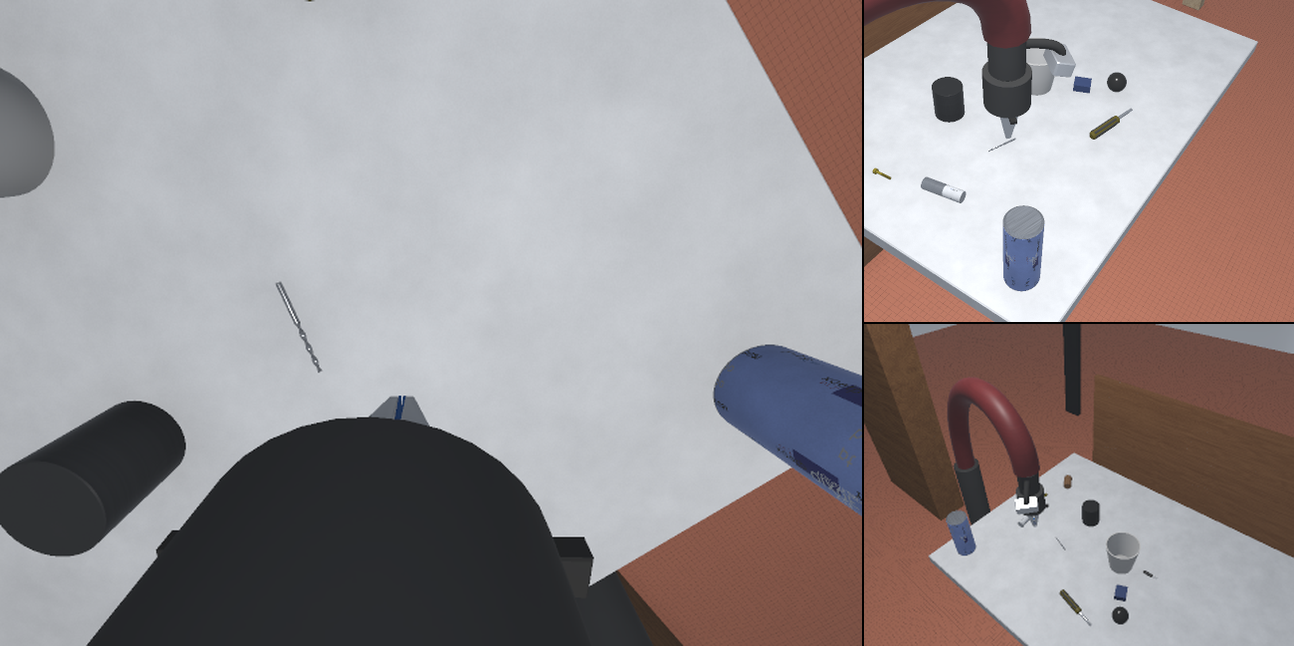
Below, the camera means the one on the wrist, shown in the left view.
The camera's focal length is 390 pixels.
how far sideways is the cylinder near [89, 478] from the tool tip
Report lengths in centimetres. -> 15.1 centimetres to the left.
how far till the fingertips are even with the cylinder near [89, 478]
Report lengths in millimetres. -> Approximately 26 millimetres.
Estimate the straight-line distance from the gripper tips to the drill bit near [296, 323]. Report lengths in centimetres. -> Approximately 10.6 centimetres.
